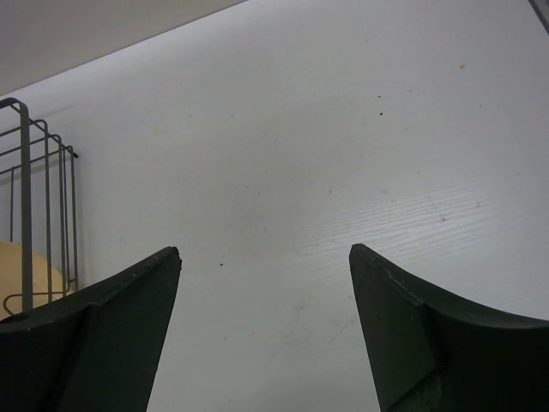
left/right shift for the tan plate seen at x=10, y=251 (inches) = left by 11.2
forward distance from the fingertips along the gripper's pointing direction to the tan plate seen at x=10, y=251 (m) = 0.120
